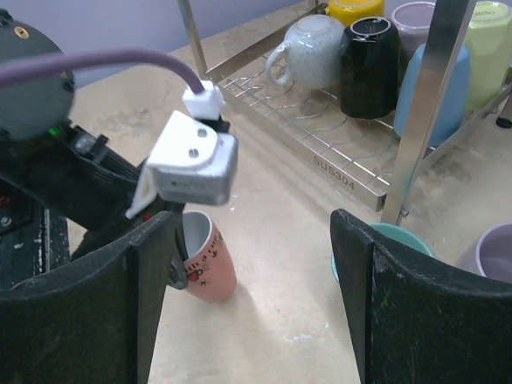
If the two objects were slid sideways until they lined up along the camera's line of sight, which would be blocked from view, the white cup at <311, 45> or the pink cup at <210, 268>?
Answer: The white cup.
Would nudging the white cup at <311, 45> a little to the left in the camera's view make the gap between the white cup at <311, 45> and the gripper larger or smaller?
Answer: Smaller.
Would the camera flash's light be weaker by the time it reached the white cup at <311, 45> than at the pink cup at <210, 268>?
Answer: Yes.
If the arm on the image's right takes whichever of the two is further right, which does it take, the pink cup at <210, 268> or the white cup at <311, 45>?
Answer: The white cup.
